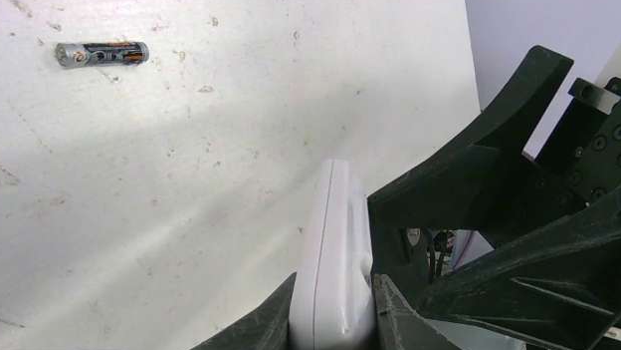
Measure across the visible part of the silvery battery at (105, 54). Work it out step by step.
True size ≈ 4.2 cm
Edges: (56, 56), (148, 54)
Size in pixels = √((148 − 56)² + (56 − 54)²) = 92 px
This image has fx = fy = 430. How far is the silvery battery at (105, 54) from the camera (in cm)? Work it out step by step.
Distance from the camera = focal length × true size ÷ size in pixels = 430 × 4.2 ÷ 92 = 19.6 cm
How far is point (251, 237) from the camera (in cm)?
30.1
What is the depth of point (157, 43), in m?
0.240
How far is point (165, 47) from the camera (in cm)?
24.4
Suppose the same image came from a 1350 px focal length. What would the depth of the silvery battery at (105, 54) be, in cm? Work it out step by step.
Distance from the camera = focal length × true size ÷ size in pixels = 1350 × 4.2 ÷ 92 = 61.6 cm
